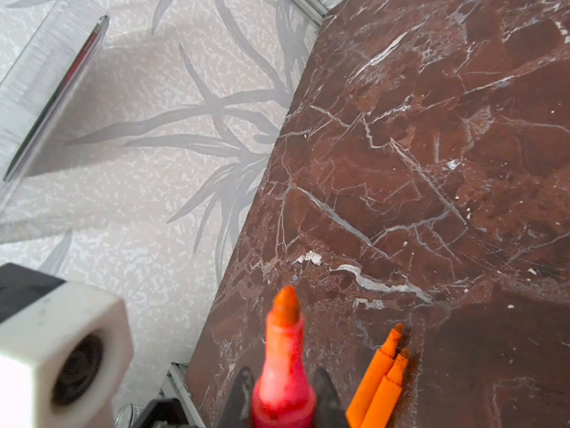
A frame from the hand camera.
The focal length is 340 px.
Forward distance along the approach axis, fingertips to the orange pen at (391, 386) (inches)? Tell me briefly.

Approx. 4.1 in.

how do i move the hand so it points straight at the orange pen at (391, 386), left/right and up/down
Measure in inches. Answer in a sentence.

Move 3.5 in to the right and 6.0 in down to align with the orange pen at (391, 386).

